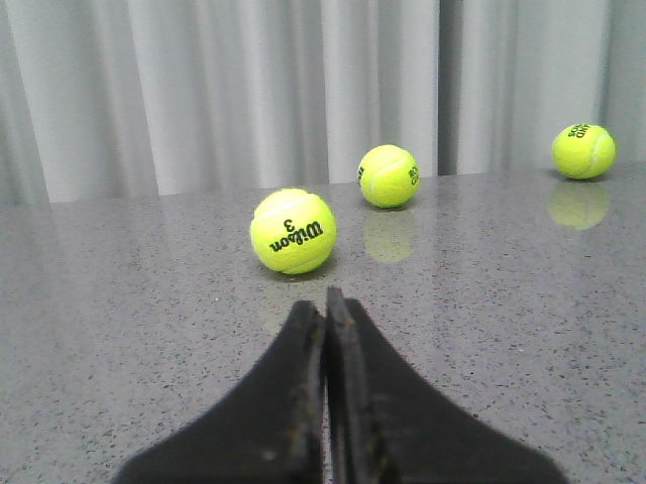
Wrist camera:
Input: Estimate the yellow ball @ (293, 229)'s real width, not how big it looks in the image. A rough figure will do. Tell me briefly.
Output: 0.07 m
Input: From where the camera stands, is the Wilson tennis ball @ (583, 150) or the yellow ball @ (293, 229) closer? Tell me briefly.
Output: That's the yellow ball.
